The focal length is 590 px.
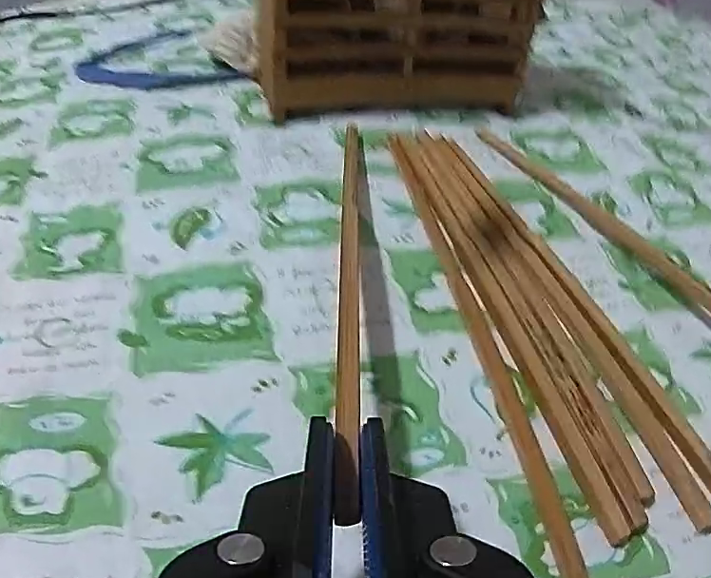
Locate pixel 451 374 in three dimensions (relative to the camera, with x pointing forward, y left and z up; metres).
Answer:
(0.183, -0.030, -0.027)

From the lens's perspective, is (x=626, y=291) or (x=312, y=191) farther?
(x=312, y=191)

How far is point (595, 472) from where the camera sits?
154 mm

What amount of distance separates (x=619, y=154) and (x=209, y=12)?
1.014 ft

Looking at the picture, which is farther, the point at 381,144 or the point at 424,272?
the point at 381,144

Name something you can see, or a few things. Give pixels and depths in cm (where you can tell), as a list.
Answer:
- table [40, 229]: 20.9 cm
- blue band [145, 69]

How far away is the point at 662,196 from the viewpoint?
0.901ft

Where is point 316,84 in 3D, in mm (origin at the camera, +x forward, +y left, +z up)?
(281, 20, 103)

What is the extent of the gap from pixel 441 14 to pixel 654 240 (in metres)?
0.152

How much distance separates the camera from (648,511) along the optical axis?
5.93 inches

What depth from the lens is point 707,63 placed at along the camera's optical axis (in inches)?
18.59

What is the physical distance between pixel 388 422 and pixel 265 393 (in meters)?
0.037

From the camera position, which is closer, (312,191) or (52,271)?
(52,271)

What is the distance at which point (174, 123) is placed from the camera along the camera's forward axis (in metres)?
0.274

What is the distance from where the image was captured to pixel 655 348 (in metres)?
0.200

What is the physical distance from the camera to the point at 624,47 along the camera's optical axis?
0.453 metres

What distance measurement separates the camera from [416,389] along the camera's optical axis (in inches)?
6.98

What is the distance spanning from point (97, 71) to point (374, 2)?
16.6cm
